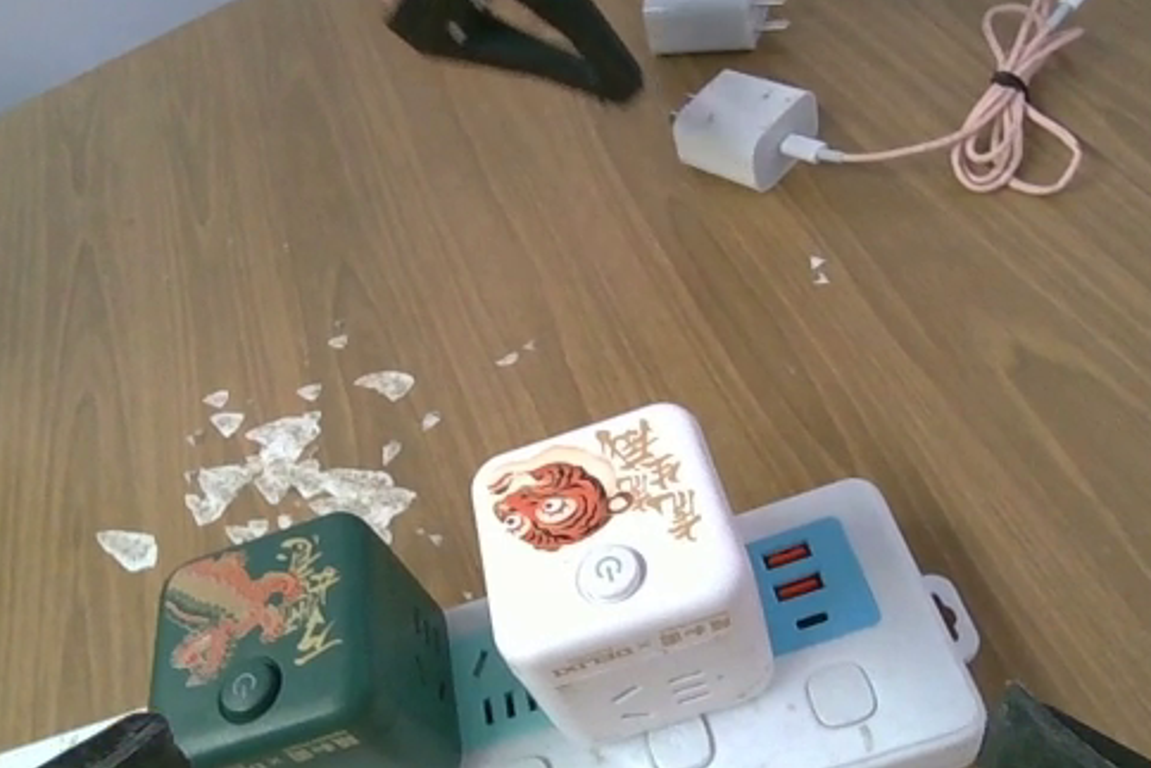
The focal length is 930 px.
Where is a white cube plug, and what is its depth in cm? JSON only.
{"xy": [626, 571], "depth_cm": 19.5}
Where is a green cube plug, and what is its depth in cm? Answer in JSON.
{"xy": [310, 666], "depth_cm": 20.5}
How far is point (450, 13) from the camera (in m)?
0.32
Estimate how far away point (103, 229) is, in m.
0.51
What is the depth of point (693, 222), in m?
0.38
